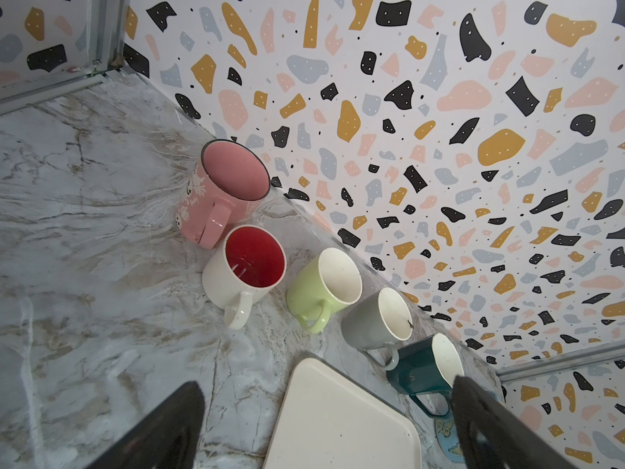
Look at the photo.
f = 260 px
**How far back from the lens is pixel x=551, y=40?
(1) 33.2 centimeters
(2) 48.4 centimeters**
(1) 33.2 centimeters

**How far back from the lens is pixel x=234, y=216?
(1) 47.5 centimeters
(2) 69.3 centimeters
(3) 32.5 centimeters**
(3) 32.5 centimeters

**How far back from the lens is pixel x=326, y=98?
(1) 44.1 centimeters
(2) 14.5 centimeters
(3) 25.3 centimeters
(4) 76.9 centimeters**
(1) 44.1 centimeters

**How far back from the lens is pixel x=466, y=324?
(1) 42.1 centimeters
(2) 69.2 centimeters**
(2) 69.2 centimeters

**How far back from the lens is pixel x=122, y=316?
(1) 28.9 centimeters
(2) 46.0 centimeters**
(1) 28.9 centimeters

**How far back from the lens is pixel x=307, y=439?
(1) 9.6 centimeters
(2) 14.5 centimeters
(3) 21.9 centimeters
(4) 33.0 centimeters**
(4) 33.0 centimeters

